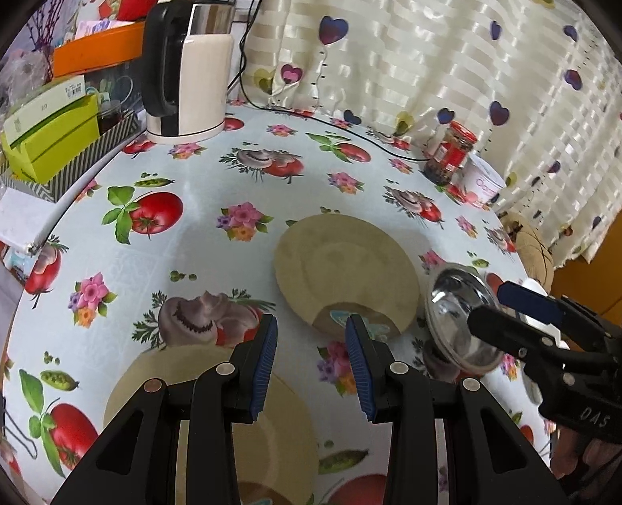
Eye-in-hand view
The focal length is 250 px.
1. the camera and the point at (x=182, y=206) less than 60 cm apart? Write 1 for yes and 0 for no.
1
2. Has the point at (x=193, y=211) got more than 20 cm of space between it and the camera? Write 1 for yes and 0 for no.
1
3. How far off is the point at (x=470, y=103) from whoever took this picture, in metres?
0.409 m or so.
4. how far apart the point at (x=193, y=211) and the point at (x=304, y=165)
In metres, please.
The distance is about 0.183 m.
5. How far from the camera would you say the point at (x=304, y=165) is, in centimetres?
35.6 cm.
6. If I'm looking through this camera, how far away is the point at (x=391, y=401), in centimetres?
About 6.6 cm from the camera.
